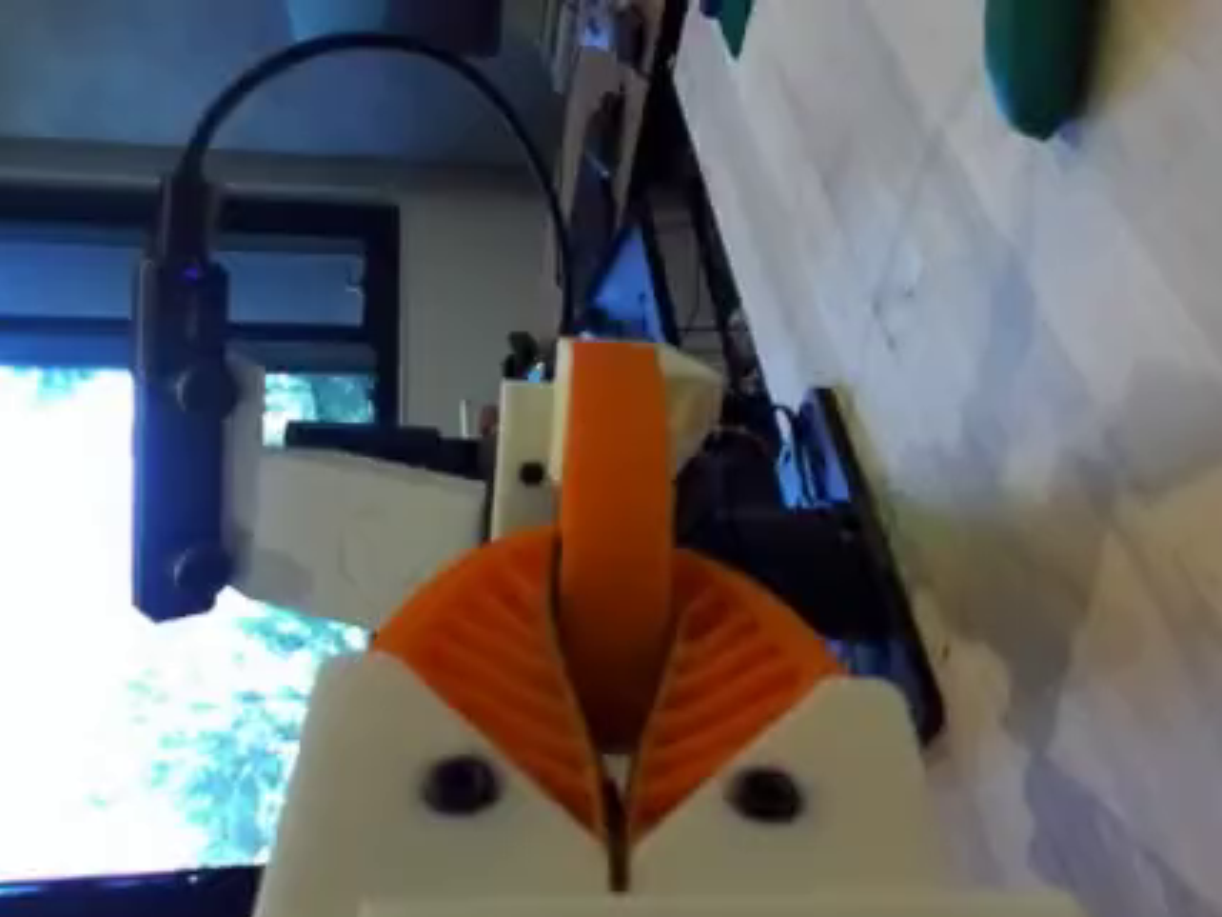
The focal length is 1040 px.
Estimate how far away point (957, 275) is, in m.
0.429
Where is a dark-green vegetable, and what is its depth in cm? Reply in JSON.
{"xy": [1043, 58], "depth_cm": 34.2}
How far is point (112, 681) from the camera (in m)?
2.540
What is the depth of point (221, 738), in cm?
253.2
